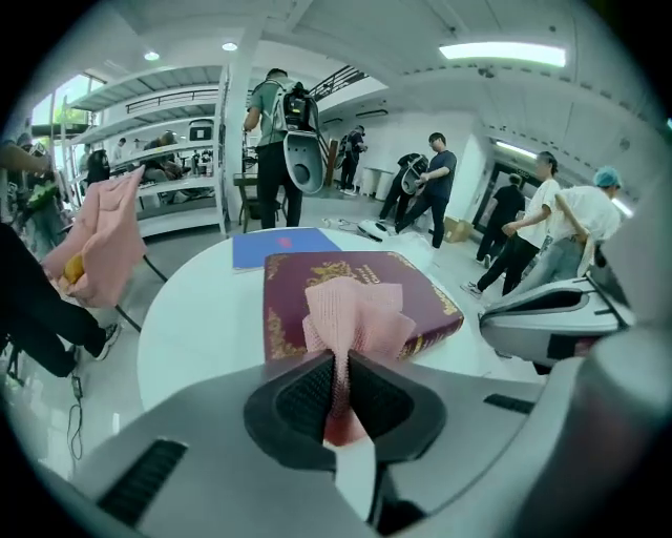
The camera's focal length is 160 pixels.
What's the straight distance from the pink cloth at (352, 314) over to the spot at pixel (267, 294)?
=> approx. 9.1 cm
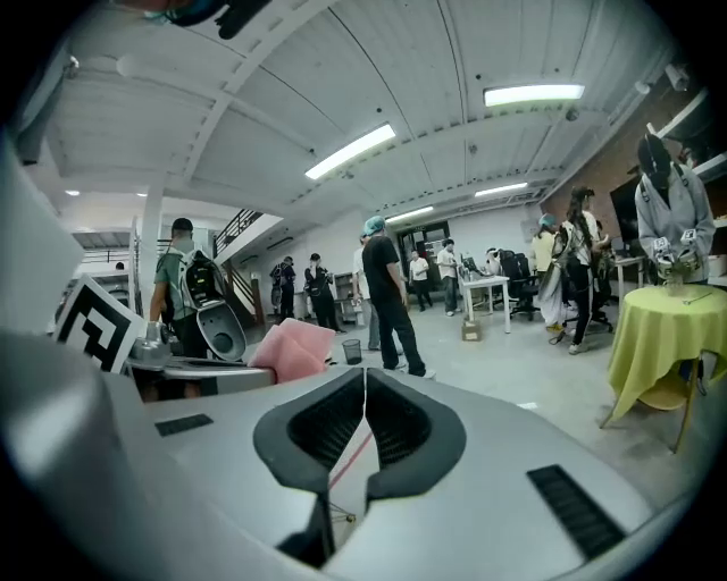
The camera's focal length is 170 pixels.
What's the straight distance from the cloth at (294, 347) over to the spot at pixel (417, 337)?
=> approx. 269.2 cm
